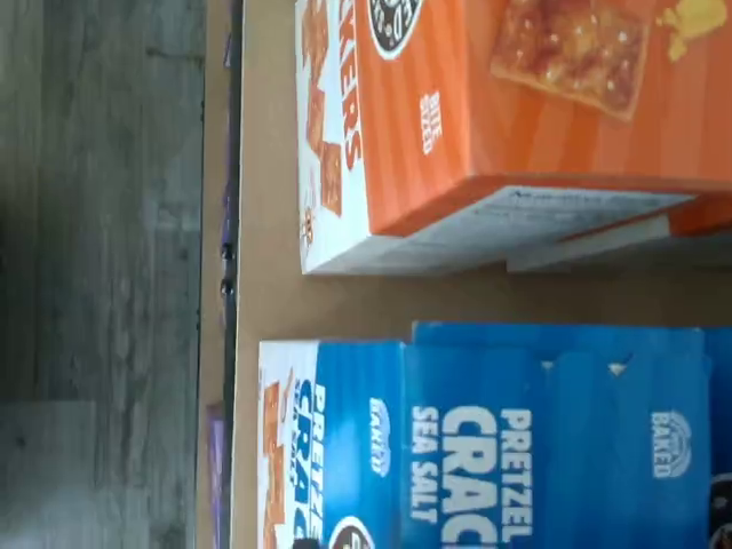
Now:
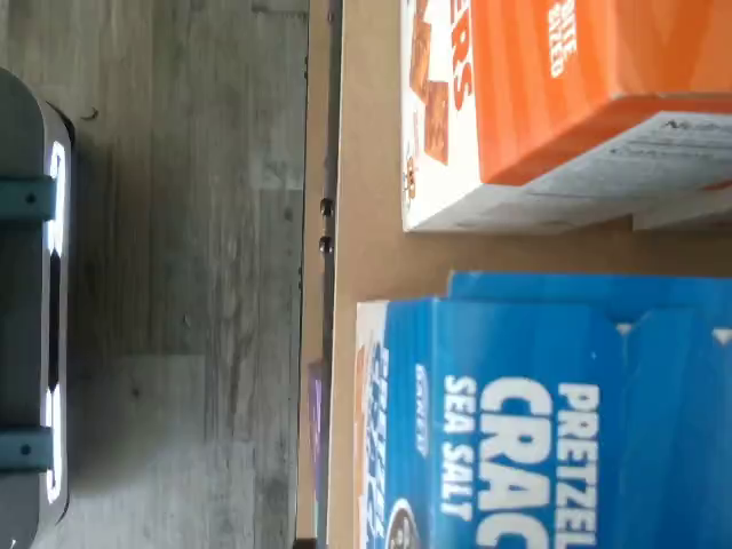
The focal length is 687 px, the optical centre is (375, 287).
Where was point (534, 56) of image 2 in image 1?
[410, 134]
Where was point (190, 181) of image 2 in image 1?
[80, 220]
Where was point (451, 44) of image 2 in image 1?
[342, 112]
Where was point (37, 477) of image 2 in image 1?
out of view
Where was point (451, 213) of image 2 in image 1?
[346, 258]
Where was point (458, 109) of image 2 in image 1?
[349, 169]
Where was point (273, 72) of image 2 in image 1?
[169, 113]
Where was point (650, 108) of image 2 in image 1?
[499, 182]
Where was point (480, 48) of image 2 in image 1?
[367, 121]
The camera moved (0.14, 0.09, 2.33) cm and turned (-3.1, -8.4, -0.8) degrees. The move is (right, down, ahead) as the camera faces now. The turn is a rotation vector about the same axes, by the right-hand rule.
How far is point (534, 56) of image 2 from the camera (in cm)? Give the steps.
Match in image 1: (410, 134)
Lens distortion: small
Corrected for the turn = (410, 134) rotated by (3.1, 8.4, 0.8) degrees = (516, 92)
Disparity in y = 92 − 56 = 36 px
Pixels from centre = 92 − 287 = -195 px
Depth = (focal length × move down − pixels from centre × move ahead) ÷ disparity = (687 × 0.09 − (-195) × 2.33) ÷ 36 = (61.83 − (-454.35)) ÷ 36 = 516.18 ÷ 36 = 14.3 cm
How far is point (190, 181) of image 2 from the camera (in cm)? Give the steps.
Match in image 1: (80, 220)
Lens distortion: small
Corrected for the turn = (80, 220) rotated by (3.1, 8.4, 0.8) degrees = (193, 183)
Disparity in x = 193 − 190 = 3 px, too small to triangulate
Depth by eye ≈ 101.8 cm
